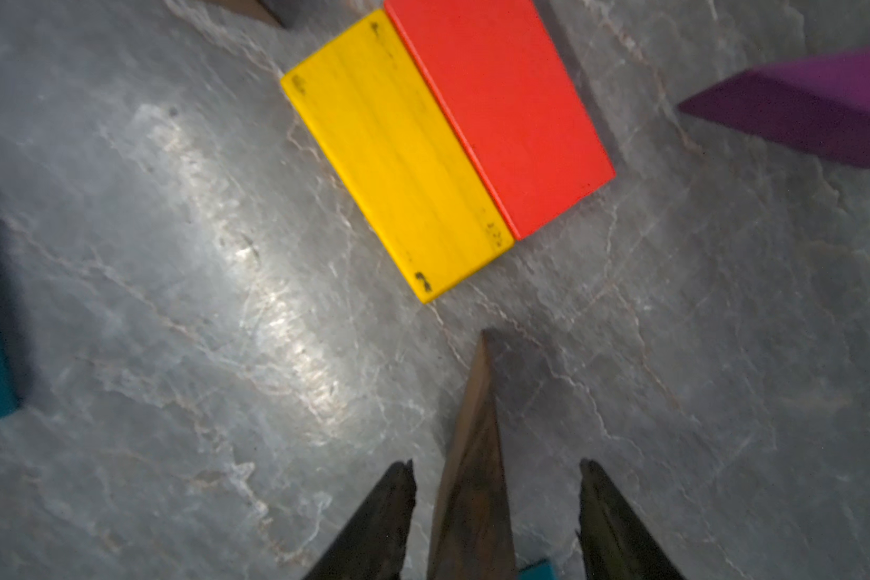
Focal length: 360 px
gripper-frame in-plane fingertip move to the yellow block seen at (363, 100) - Left: 0.03 meters, then up: 0.09 meters
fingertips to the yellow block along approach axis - 0.03 meters
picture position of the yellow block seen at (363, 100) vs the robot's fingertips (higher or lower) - Higher
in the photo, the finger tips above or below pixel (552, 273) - Below
